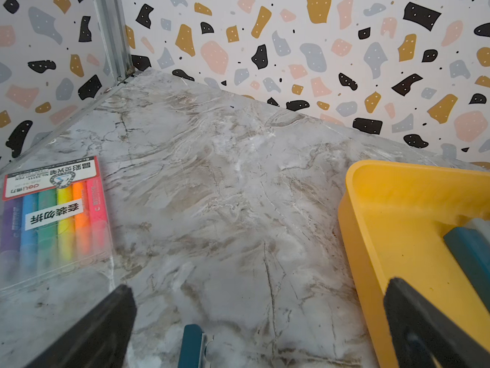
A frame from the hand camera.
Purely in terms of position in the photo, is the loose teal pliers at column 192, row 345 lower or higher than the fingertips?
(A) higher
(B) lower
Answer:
(B) lower
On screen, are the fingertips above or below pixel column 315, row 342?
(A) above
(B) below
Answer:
(A) above
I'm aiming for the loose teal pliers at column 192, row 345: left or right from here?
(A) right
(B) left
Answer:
(B) left
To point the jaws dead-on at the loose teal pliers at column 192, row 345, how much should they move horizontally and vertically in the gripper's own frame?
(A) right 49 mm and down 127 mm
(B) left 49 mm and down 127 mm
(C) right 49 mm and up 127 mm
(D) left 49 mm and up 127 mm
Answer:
(B) left 49 mm and down 127 mm
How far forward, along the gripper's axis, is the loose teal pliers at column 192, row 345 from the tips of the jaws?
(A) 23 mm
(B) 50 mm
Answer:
(B) 50 mm
